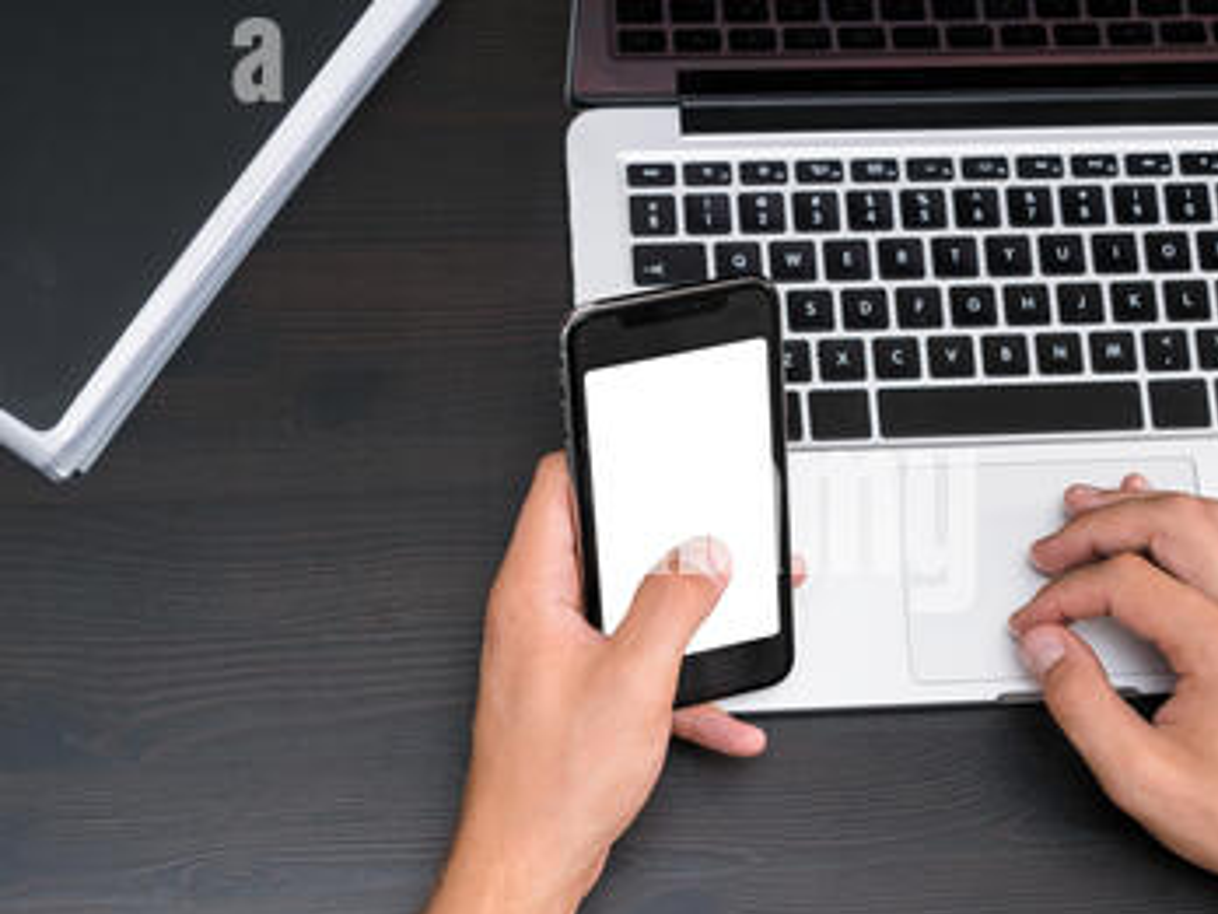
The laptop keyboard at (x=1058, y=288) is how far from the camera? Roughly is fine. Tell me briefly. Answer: Around 81cm.
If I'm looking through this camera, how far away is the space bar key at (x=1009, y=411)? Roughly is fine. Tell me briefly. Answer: Around 80cm.
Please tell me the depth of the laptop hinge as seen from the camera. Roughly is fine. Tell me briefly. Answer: Depth: 84cm.
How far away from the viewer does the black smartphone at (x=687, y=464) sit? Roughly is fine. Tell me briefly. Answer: The camera is 73cm from the black smartphone at (x=687, y=464).
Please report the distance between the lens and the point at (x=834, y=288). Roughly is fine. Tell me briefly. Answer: Roughly 81cm.
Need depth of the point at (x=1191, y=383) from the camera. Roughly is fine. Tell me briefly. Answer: It's 81cm away.
